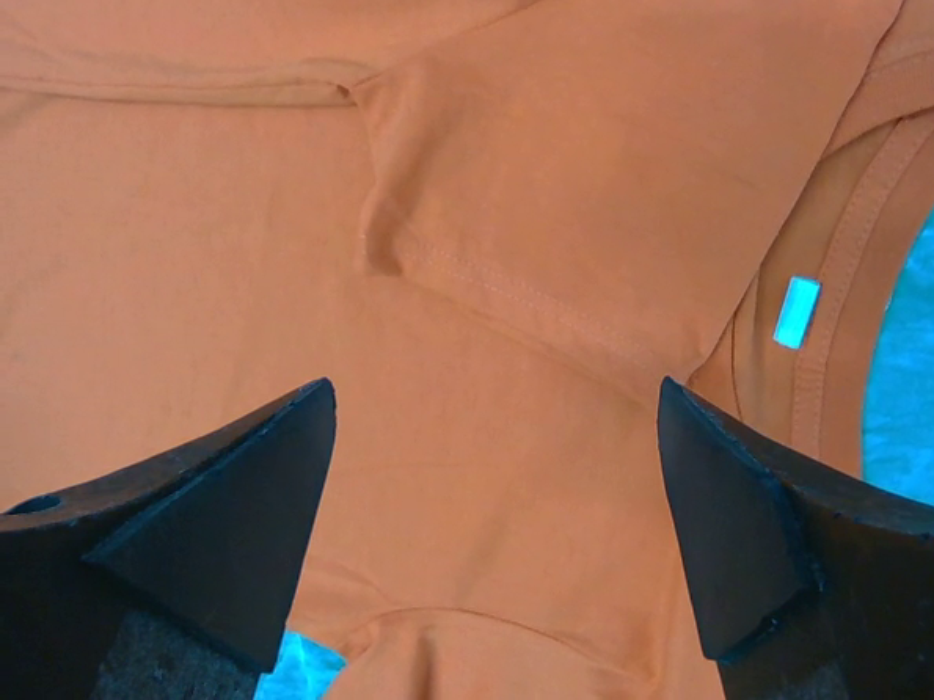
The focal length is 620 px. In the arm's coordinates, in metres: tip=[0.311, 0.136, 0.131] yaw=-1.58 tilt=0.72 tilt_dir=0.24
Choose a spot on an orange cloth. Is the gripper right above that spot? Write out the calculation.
Orange cloth: at (493, 189)
Going straight down, the gripper lands at: (565, 314)
Error right in the picture ≈ -0.031 m
Error up in the picture ≈ 0.053 m
Picture right, in the arm's axes = (cos(yaw), sin(yaw)) = (cos(-1.58), sin(-1.58)) = (-0.009, -1.000)
Picture up, in the arm's axes = (-sin(yaw), cos(yaw)) = (1.000, -0.009)
Move = error right * picture right + error up * picture up = -0.031 * (-0.009, -1.000) + 0.053 * (1.000, -0.009) = (0.053, 0.031) m
Target = tip + move = (0.311, 0.136) + (0.053, 0.031) = (0.364, 0.167) m
Distance to move = sqrt(0.053^2 + 0.031^2) = 0.061 m
Lined up (within 0.02 m)? 0.061 >= 0.02, so no
